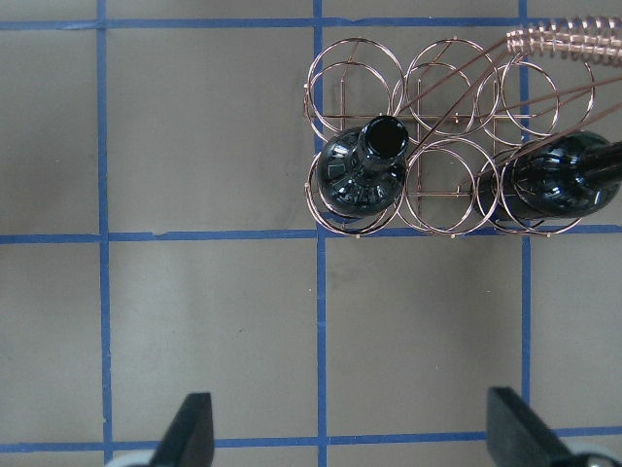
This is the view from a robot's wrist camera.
Operator: What's the approach distance from the fingertips to the bottle located at (x=365, y=151)? Round it. Tell me briefly.
Robot: 11 cm or so.
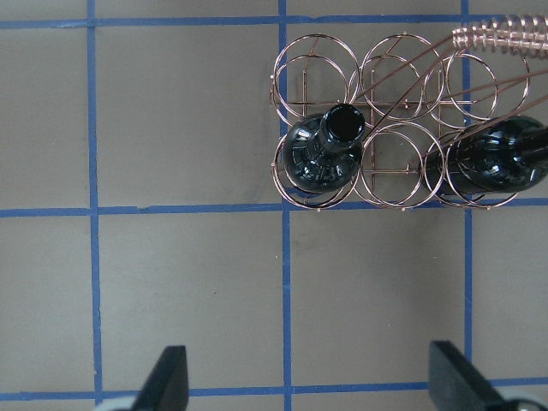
Operator: What's the approach distance from the fingertips to the bottle located at (x=331, y=170)? Round it. Tell me briefly.
Robot: 18 cm or so.
